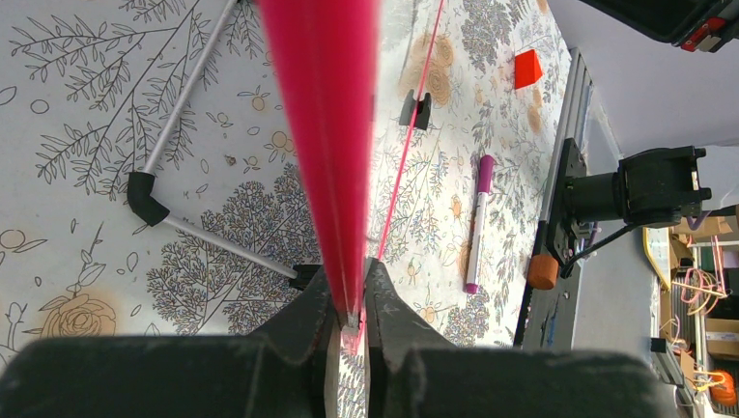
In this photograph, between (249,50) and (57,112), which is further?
(249,50)

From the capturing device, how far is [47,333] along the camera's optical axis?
0.159 meters

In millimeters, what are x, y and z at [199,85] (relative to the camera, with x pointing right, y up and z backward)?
(-91, 66, -218)

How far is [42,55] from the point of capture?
0.169m

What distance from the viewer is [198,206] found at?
0.210 meters

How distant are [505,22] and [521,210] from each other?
237 millimetres

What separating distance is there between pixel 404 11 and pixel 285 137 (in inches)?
7.37

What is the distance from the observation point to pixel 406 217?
13.01 inches

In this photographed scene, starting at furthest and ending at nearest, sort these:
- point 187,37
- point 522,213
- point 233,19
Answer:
point 522,213 > point 233,19 > point 187,37

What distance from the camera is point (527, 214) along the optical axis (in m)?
0.497

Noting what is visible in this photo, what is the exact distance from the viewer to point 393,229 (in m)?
0.318

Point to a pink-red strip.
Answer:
(326, 121)

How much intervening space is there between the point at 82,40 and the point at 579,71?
0.739m

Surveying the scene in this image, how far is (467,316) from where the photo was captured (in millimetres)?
377

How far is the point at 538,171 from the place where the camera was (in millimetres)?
537

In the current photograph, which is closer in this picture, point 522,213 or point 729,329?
point 522,213

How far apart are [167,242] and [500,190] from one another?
1.158 ft

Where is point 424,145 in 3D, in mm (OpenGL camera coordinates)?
(47, 55, -362)
